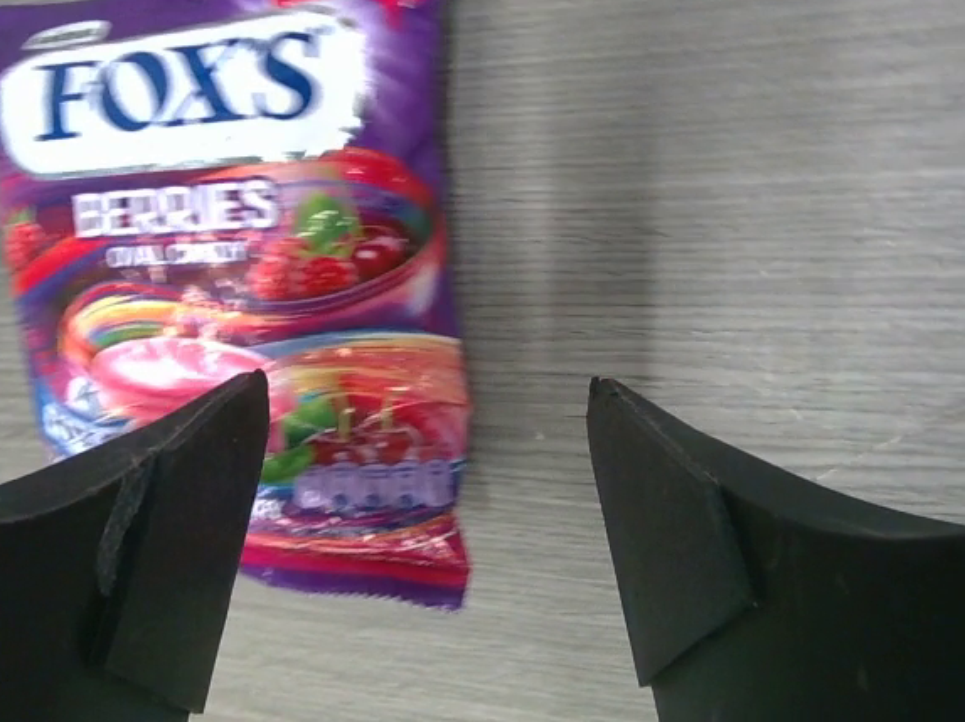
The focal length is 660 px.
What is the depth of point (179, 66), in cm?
15.2
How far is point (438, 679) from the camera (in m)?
0.195
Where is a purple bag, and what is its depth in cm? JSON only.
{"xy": [209, 145], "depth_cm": 15.1}
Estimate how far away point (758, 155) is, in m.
0.152
